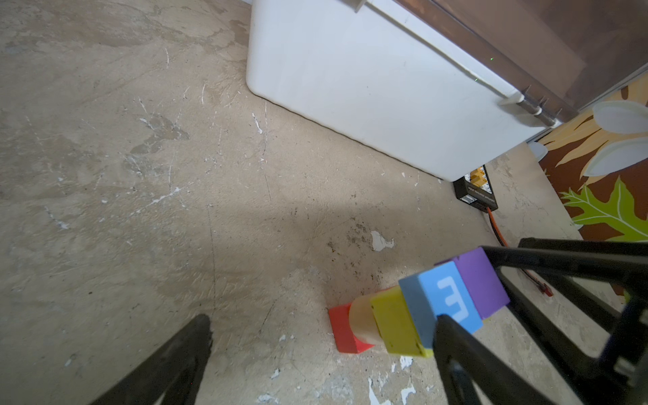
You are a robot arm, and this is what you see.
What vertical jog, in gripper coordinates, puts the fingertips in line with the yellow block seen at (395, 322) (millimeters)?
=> Go 21 mm down.
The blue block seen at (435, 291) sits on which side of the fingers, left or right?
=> That's right.
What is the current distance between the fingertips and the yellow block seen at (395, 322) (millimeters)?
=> approx 49 mm
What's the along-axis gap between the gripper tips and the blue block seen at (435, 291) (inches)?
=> I'd say 0.6 in.
